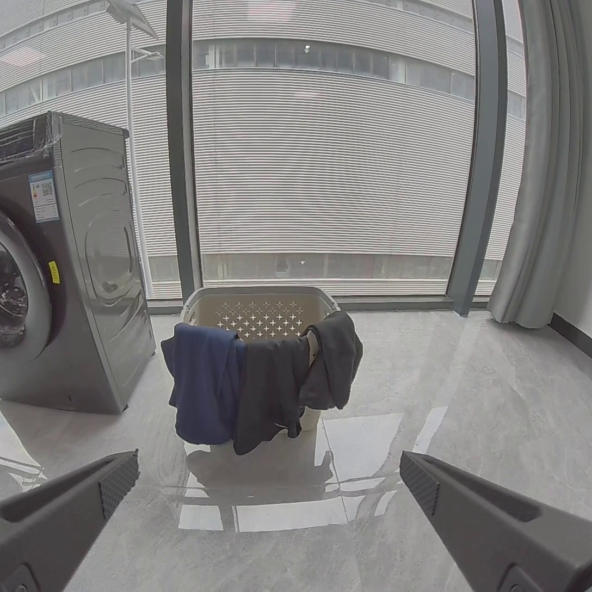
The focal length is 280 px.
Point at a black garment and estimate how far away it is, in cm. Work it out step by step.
Position in the image: (328, 383)
Opposite edges: (326, 409), (337, 311)
Size in the image = sqrt((337 - 326)^2 + (409 - 311)^2) = 99 px
Physical size ≈ 21.6 cm
Distance from the camera = focal length * physical size / size in the image = 280 * 21.6 / 99 = 61.1 cm
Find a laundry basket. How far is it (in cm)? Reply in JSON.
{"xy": [252, 311], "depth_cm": 84.0}
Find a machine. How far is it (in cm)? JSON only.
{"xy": [27, 213], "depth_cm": 50.4}
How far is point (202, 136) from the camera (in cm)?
112.5
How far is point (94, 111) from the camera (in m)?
0.992
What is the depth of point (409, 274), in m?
1.470
